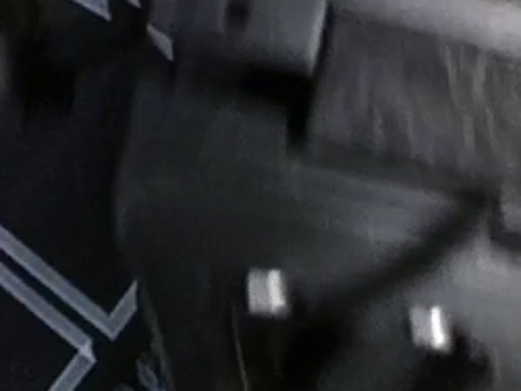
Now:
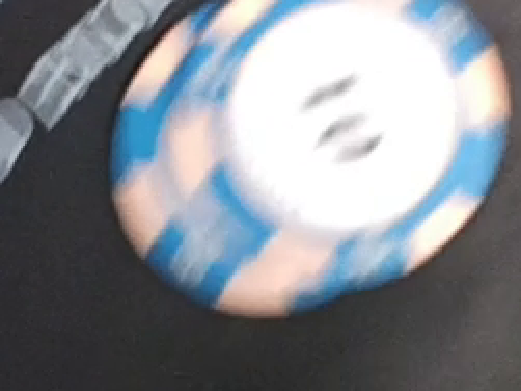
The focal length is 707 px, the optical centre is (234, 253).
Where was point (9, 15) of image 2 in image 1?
[120, 332]
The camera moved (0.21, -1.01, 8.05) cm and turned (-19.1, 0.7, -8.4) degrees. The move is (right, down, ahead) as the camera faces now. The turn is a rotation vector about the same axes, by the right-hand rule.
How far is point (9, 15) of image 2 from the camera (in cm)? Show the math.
In image 1: (120, 332)
Lens distortion: too large to triangulate
Depth by eye ≈ 9.0 cm
